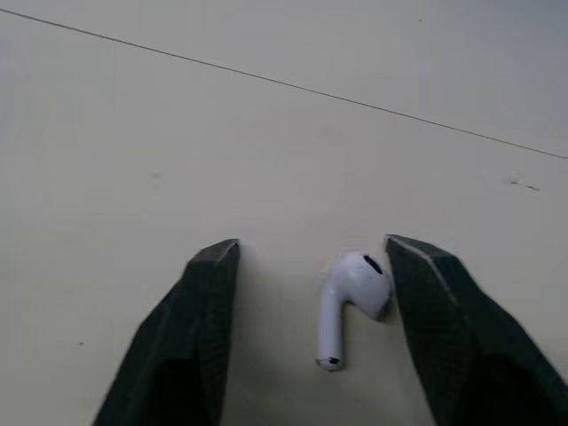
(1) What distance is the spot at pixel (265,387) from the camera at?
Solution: 3.3 in
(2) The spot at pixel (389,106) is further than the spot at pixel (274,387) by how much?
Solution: 3.0 in
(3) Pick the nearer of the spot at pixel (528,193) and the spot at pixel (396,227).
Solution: The spot at pixel (396,227)
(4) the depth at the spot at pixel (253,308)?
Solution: 3.8 in
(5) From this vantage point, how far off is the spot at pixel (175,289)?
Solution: 2.8 in
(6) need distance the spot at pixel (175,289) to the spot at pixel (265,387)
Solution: 1.4 in
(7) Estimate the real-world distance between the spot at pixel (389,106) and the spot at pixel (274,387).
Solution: 5.1 in
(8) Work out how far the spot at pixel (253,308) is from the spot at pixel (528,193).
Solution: 4.6 in
